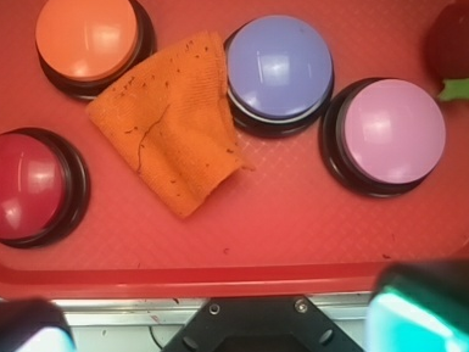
Which direction, right or left, would a robot push the orange button at 89,32 to get it to the purple button at 278,68?

Right.

With respect to the picture, does the orange button at 89,32 head down or up to reach the red button at 20,186?

Down.

Relative to the tray at 222,250, which way is the red button at 20,186 in the photo: right or left?

Left.

Does the purple button at 278,68 stay within the width that fits between gripper fingers opened to 47mm?

No.

Tell me the move, in the camera's own directions (left/right, up/down, forward/back), that brings the cloth at 174,121 to where the pink button at 391,133 is. Measure in mm.

Right 137mm, down 5mm, forward 13mm.

is the cloth at 174,121 down or up from the purple button at 278,68 in the frame

Down.

